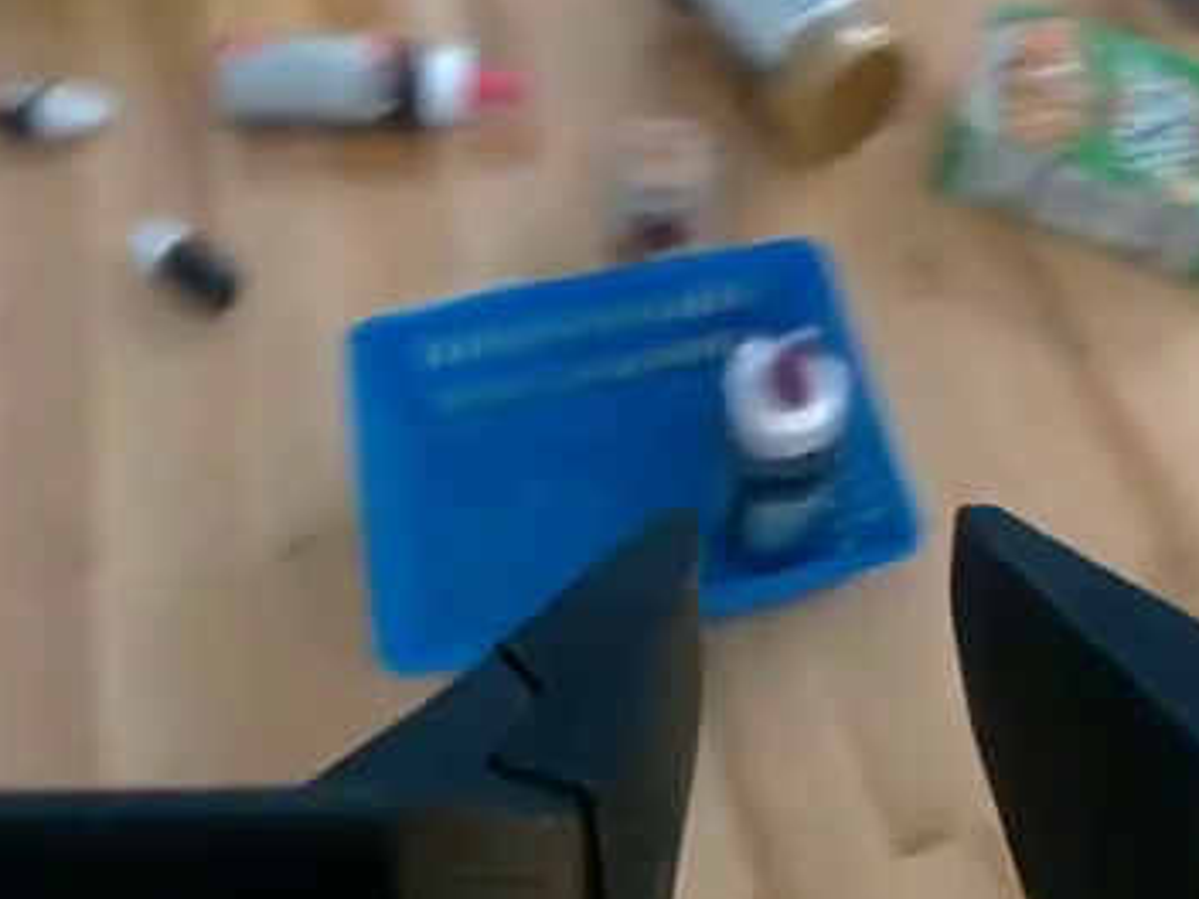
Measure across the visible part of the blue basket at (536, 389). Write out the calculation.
True size ≈ 15.2 cm
Edge pixels: (362, 502), (873, 400)
Size in pixels = √((873 - 362)² + (502 - 400)²) = 521 px
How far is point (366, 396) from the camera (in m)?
0.33
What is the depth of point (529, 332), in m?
0.36
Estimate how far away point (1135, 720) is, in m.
0.07
